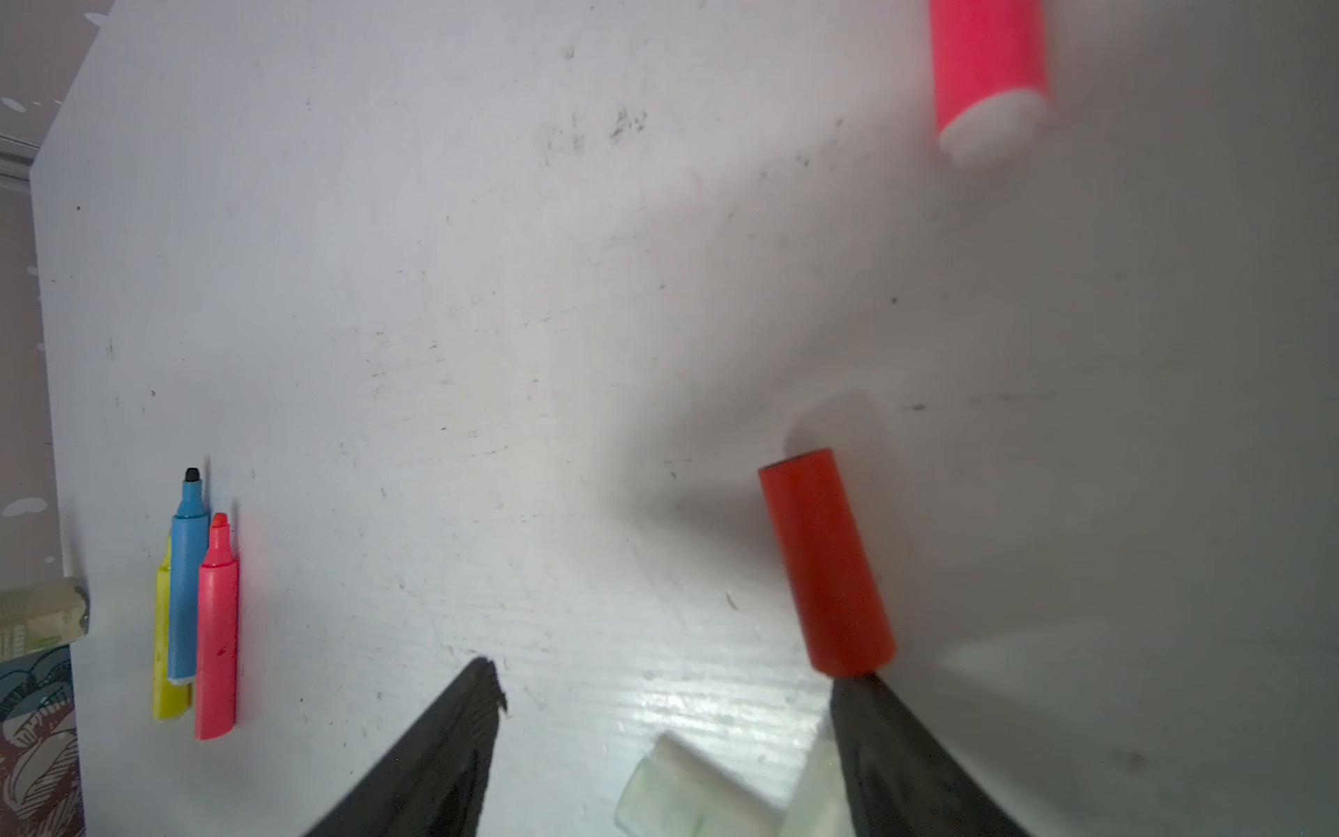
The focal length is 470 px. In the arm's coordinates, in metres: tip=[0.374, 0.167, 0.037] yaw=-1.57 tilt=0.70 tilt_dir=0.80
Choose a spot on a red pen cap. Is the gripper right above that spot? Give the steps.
Red pen cap: pixel (844, 620)
Going straight down, the gripper lands at: (713, 630)
Gap right in the picture: about 0.033 m
Gap up in the picture: about 0.013 m
Picture right, in the arm's axes = (cos(yaw), sin(yaw)) = (cos(-1.57), sin(-1.57)) = (0.001, -1.000)
Picture up, in the arm's axes = (-sin(yaw), cos(yaw)) = (1.000, 0.001)
Move = gap right * picture right + gap up * picture up = 0.033 * (0.001, -1.000) + 0.013 * (1.000, 0.001) = (0.013, -0.033) m
Target = tip + move = (0.374, 0.167) + (0.013, -0.033) = (0.387, 0.134) m
Length of the move = sqrt(0.013^2 + (-0.033)^2) = 0.035 m
Lined up (within 0.02 m)? 0.035 >= 0.02, so no
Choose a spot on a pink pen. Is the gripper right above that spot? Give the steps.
Pink pen: pixel (216, 646)
Going straight down, the gripper lands at: (713, 630)
Gap right in the picture: about -0.287 m
Gap up in the picture: about -0.069 m
Picture right, in the arm's axes = (cos(yaw), sin(yaw)) = (cos(-1.57), sin(-1.57)) = (0.001, -1.000)
Picture up, in the arm's axes = (-sin(yaw), cos(yaw)) = (1.000, 0.001)
Move = gap right * picture right + gap up * picture up = -0.287 * (0.001, -1.000) + (-0.069) * (1.000, 0.001) = (-0.069, 0.287) m
Target = tip + move = (0.374, 0.167) + (-0.069, 0.287) = (0.305, 0.454) m
Length of the move = sqrt((-0.069)^2 + 0.287^2) = 0.295 m
Lined up (within 0.02 m)? 0.295 >= 0.02, so no
